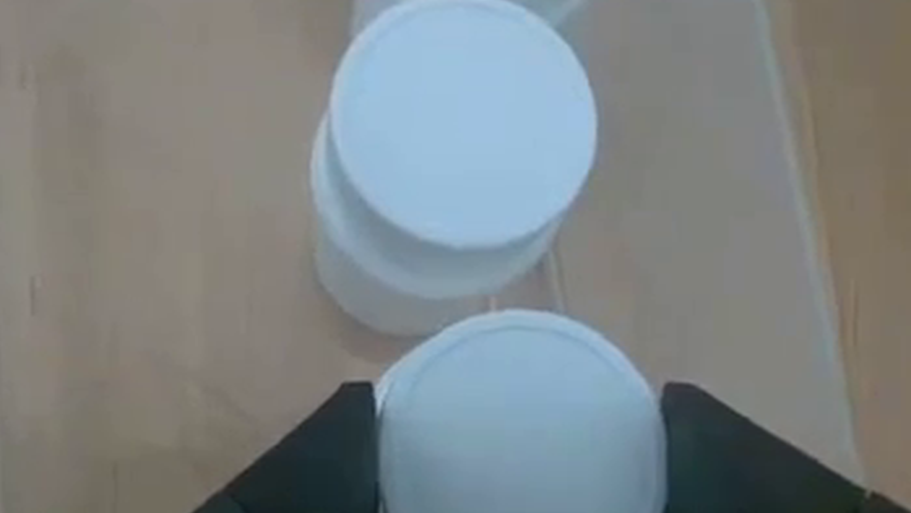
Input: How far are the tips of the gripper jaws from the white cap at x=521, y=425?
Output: 2 centimetres
